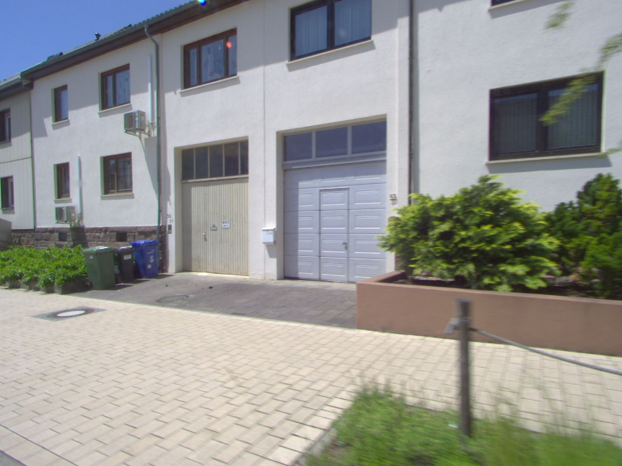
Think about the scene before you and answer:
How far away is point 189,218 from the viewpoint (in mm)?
12050

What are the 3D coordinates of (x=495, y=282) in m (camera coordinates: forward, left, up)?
(5.29, -2.57, -0.66)

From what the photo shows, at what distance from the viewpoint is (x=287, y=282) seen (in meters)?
9.55

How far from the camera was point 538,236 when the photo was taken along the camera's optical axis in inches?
215

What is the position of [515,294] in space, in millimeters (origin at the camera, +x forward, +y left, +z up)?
(4662, -2503, -723)

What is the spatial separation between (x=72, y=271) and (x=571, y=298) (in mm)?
11141

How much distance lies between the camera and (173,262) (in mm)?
12057

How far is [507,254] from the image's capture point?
5105mm

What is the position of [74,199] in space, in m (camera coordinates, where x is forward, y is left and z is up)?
(14.88, 8.98, 1.20)

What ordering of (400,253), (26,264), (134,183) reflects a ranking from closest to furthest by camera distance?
(400,253) → (26,264) → (134,183)

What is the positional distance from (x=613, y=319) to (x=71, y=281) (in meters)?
11.1

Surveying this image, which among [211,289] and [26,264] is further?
[26,264]

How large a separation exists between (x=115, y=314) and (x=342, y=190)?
212 inches

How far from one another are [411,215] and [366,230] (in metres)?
3.21

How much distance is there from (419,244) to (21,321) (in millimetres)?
6775

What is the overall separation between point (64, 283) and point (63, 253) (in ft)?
11.9

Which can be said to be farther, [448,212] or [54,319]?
[54,319]

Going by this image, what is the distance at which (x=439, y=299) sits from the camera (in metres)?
4.94

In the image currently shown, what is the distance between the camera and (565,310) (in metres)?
4.21

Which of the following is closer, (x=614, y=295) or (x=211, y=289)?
(x=614, y=295)

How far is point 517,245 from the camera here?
5550mm

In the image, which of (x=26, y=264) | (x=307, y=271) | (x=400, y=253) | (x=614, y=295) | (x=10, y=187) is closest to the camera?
(x=614, y=295)

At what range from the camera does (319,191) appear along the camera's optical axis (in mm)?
9590
